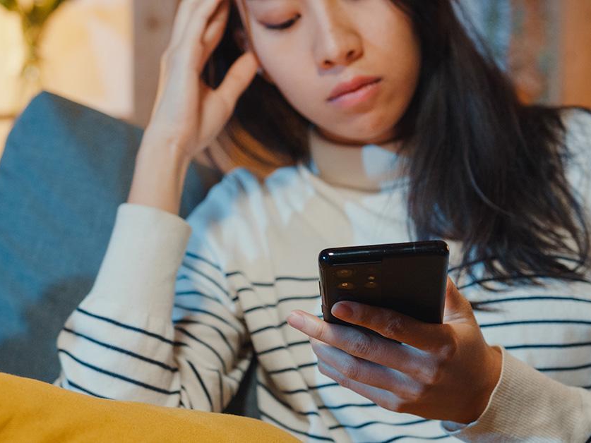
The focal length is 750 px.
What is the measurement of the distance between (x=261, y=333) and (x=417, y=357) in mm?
358

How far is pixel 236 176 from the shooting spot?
3.50ft

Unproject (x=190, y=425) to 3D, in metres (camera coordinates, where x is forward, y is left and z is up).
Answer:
(0.54, 0.08, -0.15)

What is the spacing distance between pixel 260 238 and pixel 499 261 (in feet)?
1.00

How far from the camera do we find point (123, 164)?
1.04 meters

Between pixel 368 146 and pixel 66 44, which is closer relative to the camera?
pixel 368 146

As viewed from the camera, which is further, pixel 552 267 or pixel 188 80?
pixel 188 80

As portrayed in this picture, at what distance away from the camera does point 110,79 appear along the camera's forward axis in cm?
285

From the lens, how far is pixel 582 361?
2.73 feet

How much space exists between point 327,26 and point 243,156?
288 millimetres

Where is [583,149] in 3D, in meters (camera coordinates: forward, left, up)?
(0.93, -0.36, 0.09)

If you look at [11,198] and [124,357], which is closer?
[124,357]

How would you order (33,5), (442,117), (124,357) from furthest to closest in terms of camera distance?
1. (33,5)
2. (442,117)
3. (124,357)

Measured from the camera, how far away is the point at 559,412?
0.70 m

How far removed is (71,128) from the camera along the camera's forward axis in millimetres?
1047

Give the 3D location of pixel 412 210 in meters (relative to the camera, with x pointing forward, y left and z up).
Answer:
(0.93, -0.14, 0.01)

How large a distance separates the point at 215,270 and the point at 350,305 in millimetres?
437

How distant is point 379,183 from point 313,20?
228 mm

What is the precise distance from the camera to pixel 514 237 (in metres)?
0.88

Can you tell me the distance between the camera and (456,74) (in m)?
1.00

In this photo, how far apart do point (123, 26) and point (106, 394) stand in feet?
7.11

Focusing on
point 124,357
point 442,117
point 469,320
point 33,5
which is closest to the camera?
point 469,320

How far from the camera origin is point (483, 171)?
94 centimetres
